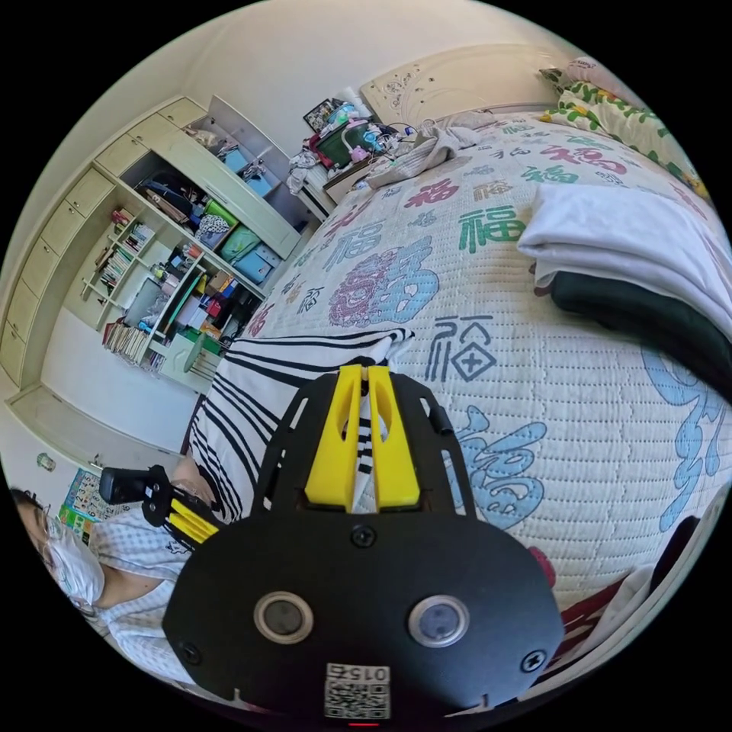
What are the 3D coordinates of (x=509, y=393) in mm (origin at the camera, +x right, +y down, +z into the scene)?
(119, 19, 153)

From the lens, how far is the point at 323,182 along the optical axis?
4.714ft

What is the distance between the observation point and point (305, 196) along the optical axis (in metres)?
1.559

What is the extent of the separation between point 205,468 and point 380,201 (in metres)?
0.838

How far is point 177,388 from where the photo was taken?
6.364 feet

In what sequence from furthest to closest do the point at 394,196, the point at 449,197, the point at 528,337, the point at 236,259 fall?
the point at 236,259, the point at 394,196, the point at 449,197, the point at 528,337

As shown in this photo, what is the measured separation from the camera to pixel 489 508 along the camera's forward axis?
12.5cm

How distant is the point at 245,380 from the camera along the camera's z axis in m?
0.421

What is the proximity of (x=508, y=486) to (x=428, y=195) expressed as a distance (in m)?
0.552

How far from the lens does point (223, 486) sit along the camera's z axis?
0.310m

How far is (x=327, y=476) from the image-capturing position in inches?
2.50

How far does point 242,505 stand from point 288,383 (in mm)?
213

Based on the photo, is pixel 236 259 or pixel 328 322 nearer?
pixel 328 322

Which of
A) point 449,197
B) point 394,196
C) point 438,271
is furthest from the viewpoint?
point 394,196

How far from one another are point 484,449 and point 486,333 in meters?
0.108

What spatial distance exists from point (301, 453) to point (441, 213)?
0.435 metres

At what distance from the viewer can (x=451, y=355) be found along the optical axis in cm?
19.9

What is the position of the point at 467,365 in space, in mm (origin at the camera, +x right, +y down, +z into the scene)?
(95, -4, 185)

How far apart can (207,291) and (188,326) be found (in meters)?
0.427

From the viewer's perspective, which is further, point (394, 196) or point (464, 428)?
point (394, 196)

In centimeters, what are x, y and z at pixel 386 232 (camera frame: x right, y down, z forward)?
(4.5, -29.2, 40.1)

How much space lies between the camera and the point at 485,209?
254 mm
